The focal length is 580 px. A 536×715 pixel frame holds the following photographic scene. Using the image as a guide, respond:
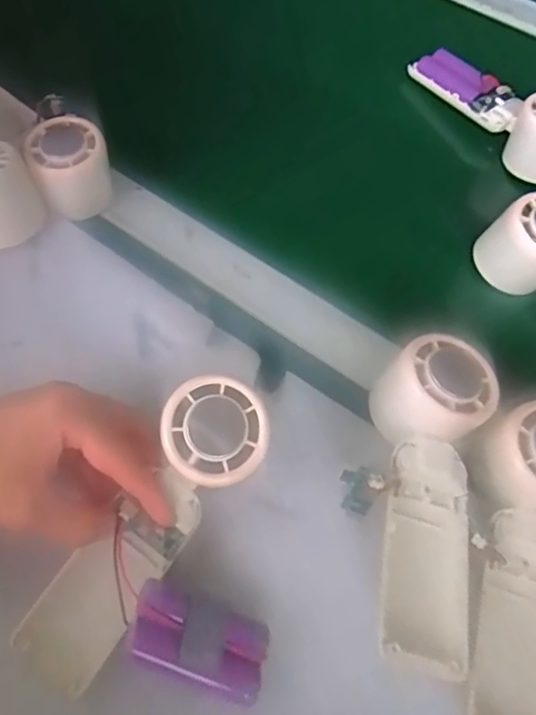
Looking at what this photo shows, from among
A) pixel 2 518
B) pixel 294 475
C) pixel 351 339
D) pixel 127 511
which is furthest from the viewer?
pixel 351 339

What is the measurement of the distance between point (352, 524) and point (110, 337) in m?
0.183

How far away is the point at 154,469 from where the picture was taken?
12.51 inches

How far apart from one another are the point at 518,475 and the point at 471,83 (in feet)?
1.104

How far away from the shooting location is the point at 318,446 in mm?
367

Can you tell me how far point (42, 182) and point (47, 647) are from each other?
0.924 ft

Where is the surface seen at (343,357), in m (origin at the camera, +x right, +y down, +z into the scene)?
(0.050, -0.002, 0.412)

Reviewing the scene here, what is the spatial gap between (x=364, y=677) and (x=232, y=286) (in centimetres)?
24.3

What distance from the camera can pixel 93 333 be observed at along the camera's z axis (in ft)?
1.220

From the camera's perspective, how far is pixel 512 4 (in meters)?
0.583

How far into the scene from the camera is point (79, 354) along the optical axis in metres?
0.366

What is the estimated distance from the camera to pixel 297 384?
14.97 inches

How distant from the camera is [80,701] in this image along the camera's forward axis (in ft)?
0.959

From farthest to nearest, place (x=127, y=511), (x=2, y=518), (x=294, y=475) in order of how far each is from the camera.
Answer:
(x=294, y=475) → (x=127, y=511) → (x=2, y=518)

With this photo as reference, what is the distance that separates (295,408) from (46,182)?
22.9cm

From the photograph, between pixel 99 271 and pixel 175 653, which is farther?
pixel 99 271

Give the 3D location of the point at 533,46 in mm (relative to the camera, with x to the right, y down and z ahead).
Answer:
(256, -302, 561)

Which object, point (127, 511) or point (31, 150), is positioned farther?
point (31, 150)

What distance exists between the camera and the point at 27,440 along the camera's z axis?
273 millimetres

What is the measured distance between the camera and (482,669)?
31.1 centimetres

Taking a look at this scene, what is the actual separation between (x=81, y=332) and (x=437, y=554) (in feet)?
0.795

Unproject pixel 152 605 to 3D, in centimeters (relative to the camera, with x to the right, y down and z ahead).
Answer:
(-5.7, 11.7, 29.4)

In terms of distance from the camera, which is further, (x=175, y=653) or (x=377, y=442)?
(x=377, y=442)
